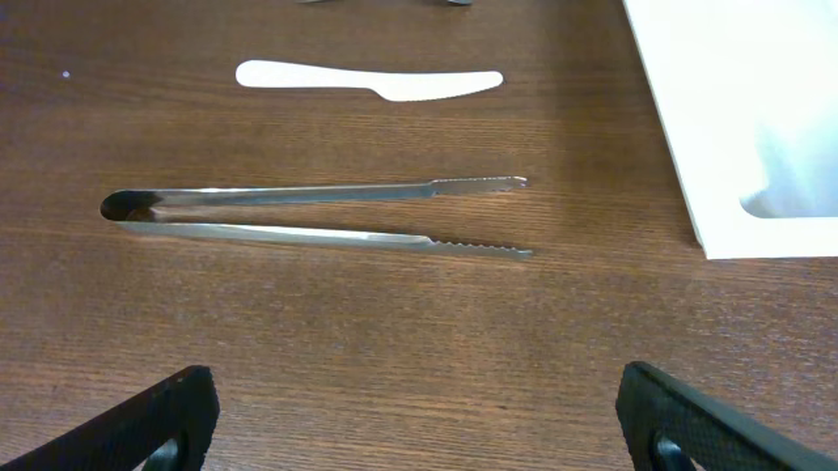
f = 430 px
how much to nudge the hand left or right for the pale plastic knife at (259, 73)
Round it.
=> 11 cm to the left
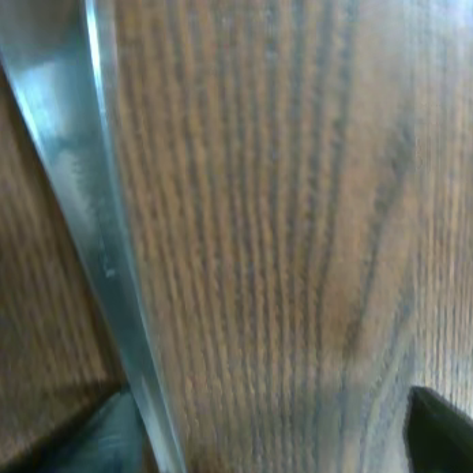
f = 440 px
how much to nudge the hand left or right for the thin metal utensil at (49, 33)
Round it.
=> 4 cm to the left
